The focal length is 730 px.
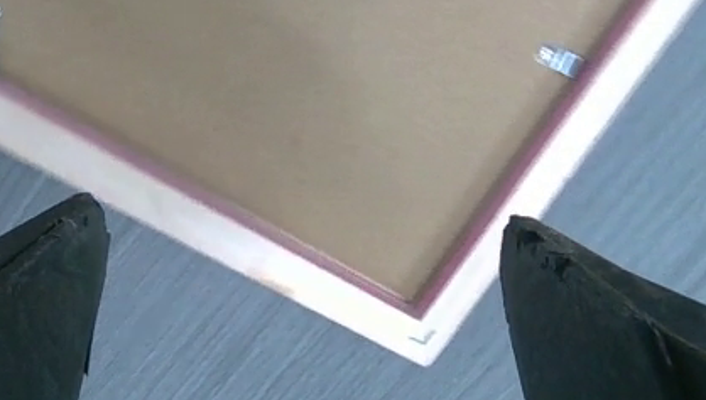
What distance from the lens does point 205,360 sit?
0.28m

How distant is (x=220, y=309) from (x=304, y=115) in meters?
0.08

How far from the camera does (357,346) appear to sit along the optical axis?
0.965ft

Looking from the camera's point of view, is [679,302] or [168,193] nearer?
[679,302]

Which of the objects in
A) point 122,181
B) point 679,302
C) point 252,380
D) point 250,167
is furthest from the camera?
point 252,380

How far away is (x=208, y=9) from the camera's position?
0.23 m

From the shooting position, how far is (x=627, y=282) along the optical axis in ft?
0.36

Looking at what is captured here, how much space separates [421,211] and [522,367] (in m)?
0.14

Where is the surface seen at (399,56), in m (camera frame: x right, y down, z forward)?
(0.016, -0.050, 0.253)

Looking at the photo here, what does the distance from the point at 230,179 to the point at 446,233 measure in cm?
8.4

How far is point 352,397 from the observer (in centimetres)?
30.3

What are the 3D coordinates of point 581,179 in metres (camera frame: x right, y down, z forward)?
(0.089, -0.008, 0.290)

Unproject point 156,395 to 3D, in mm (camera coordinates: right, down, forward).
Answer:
(-76, 74, 283)

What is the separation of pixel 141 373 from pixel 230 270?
0.174 ft

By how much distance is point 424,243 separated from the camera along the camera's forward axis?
279 millimetres

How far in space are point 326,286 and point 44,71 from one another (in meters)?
0.12

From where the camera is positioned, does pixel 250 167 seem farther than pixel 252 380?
No

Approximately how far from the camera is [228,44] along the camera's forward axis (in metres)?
0.24

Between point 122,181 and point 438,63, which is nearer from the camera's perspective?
point 122,181

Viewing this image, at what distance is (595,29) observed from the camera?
0.26m

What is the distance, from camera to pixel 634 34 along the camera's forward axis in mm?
251

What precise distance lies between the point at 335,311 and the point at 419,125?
2.87 inches

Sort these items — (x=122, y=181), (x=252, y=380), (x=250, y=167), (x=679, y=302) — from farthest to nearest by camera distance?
1. (x=252, y=380)
2. (x=250, y=167)
3. (x=122, y=181)
4. (x=679, y=302)
